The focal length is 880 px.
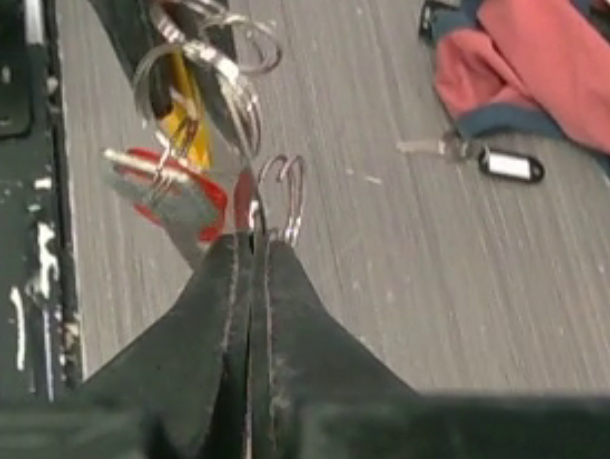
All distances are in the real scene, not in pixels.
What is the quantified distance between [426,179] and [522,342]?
122 millimetres

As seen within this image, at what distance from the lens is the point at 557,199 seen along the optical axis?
1.996 ft

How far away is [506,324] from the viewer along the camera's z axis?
575 mm

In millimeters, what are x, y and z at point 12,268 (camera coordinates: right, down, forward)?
(-180, 24, 535)

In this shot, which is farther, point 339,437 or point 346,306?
point 346,306

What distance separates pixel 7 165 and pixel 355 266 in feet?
0.762

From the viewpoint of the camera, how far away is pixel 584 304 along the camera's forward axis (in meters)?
0.589

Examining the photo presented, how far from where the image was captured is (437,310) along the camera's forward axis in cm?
57.1

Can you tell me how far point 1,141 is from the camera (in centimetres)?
55.5

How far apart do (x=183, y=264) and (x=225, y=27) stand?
1.290 ft

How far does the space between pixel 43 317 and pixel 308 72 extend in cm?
24.2

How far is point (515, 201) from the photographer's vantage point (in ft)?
1.978

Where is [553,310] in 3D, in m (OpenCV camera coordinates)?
(0.161, 0.052, 0.583)

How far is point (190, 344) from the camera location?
9.6cm

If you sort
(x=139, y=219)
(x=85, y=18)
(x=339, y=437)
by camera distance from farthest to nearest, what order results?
1. (x=85, y=18)
2. (x=139, y=219)
3. (x=339, y=437)

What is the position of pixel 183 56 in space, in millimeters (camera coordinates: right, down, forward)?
(-24, -34, 168)

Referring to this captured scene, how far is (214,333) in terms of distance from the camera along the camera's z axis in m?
0.099

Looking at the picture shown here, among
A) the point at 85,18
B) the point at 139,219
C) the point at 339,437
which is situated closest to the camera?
the point at 339,437

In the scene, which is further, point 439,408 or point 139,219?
point 139,219

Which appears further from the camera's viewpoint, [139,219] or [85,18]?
[85,18]

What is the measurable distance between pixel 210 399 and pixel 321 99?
1.756 feet

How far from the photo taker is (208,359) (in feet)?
0.299

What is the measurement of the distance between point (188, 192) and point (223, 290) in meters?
0.062
